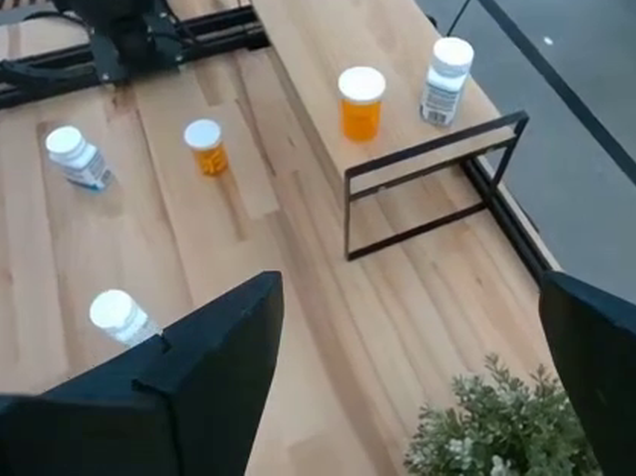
The gripper's maximum opening is 0.02 meters. Is the translucent orange medicine bottle located at [362, 79] too wide to go between the fingers?
1: No
2: Yes
=> 2: Yes
From the white bottle located at [454, 52] to the translucent orange medicine bottle located at [362, 79]: what is the 3D move in camera-relative left/right, up/down and forward/back?
1: right 0.088 meters, up 0.026 meters and forward 0.000 meters
2: right 0.088 meters, down 0.026 meters and forward 0.000 meters
3: left 0.088 meters, down 0.026 meters and forward 0.000 meters
4: left 0.088 meters, up 0.026 meters and forward 0.000 meters
=> 3: left 0.088 meters, down 0.026 meters and forward 0.000 meters
